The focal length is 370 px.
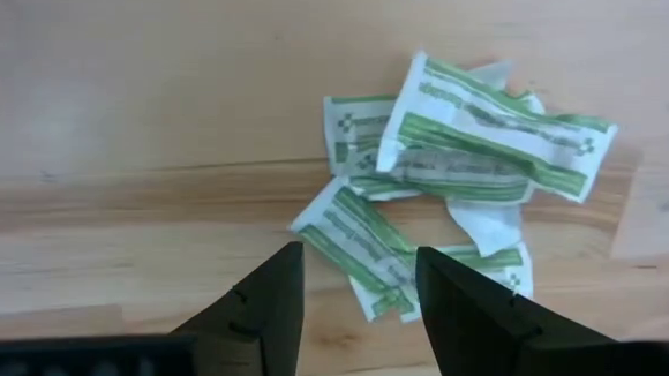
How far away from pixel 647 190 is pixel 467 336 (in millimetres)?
91

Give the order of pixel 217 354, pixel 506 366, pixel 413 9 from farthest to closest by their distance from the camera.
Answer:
pixel 413 9 → pixel 506 366 → pixel 217 354

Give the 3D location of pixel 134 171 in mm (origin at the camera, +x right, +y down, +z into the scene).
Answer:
(-54, -5, 100)

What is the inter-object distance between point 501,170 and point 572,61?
0.112 feet

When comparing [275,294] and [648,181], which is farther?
[648,181]

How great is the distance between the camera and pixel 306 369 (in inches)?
5.29

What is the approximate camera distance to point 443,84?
0.094 metres

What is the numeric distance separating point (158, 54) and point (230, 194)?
40mm

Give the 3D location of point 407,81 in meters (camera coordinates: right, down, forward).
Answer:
(0.018, -0.026, 0.092)

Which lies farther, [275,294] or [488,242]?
[488,242]

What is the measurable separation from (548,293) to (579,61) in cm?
7.9

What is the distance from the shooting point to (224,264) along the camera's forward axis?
11.4 cm

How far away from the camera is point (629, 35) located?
100 millimetres

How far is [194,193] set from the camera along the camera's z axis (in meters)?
0.104

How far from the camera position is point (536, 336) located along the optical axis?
0.193ft

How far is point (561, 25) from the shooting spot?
0.097 meters

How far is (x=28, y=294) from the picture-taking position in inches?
4.37

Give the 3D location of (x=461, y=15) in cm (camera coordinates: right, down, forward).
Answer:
(3.2, -4.3, 9.4)

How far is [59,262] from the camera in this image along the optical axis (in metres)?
0.108

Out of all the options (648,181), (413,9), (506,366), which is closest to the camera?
(506,366)

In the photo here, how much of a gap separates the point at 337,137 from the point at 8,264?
0.103m

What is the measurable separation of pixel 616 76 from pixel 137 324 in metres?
0.162

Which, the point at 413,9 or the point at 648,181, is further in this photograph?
the point at 648,181
